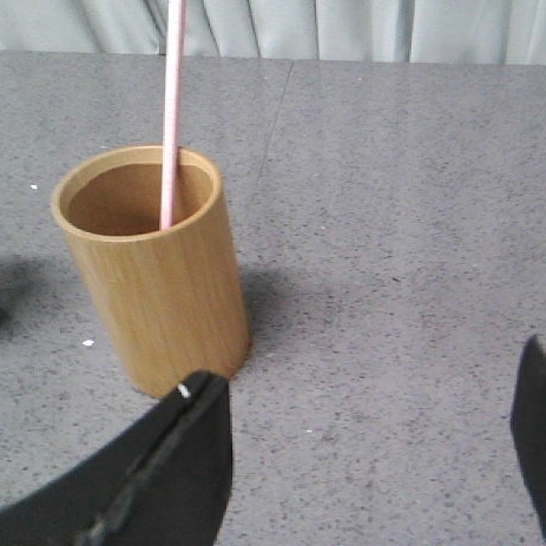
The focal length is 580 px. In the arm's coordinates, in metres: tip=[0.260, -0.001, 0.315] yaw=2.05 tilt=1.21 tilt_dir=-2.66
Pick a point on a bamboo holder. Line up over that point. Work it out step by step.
Bamboo holder: pixel (163, 287)
Where the gripper would land: below the picture
Gap right in the picture ~ -0.103 m
Gap up in the picture ~ 0.138 m
Picture right, in the arm's axes = (cos(yaw), sin(yaw)) = (cos(2.05), sin(2.05)) = (-0.461, 0.887)
Picture up, in the arm's axes = (-sin(yaw), cos(yaw)) = (-0.887, -0.461)
Move = gap right * picture right + gap up * picture up = -0.103 * (-0.461, 0.887) + 0.138 * (-0.887, -0.461) = (-0.075, -0.155) m
New position = tip + move = (0.260, -0.001) + (-0.075, -0.155) = (0.185, -0.156) m
Distance to move = sqrt((-0.075)**2 + (-0.155)**2) = 0.172 m
Lined up before the move (within 0.02 m)? 0.172 >= 0.02, so no
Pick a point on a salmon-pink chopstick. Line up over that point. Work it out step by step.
Salmon-pink chopstick: pixel (168, 189)
Where the gripper would land: below the picture
Gap right in the picture ~ -0.109 m
Gap up in the picture ~ 0.194 m
Picture right, in the arm's axes = (cos(yaw), sin(yaw)) = (cos(2.05), sin(2.05)) = (-0.461, 0.887)
Picture up, in the arm's axes = (-sin(yaw), cos(yaw)) = (-0.887, -0.461)
Move = gap right * picture right + gap up * picture up = -0.109 * (-0.461, 0.887) + 0.194 * (-0.887, -0.461) = (-0.122, -0.186) m
New position = tip + move = (0.260, -0.001) + (-0.122, -0.186) = (0.138, -0.187) m
Distance to move = sqrt((-0.122)**2 + (-0.186)**2) = 0.222 m
Lined up before the move (within 0.02 m)? 0.222 >= 0.02, so no
